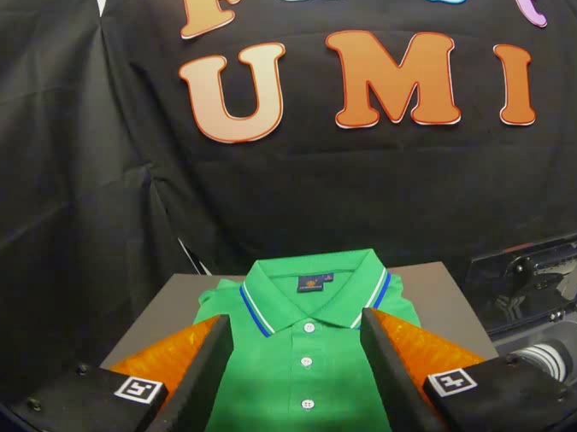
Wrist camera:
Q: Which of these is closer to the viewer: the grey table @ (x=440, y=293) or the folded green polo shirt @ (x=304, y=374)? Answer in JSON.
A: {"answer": "folded green polo shirt"}
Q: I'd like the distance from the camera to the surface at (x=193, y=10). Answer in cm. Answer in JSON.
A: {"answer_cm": 59.0}
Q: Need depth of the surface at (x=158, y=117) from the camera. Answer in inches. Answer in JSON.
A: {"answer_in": 31.7}
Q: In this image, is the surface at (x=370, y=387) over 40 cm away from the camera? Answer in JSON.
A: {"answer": false}
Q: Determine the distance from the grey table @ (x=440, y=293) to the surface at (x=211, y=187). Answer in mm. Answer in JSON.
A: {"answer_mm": 795}
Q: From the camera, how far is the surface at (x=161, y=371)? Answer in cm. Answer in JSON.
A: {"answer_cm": 8.4}
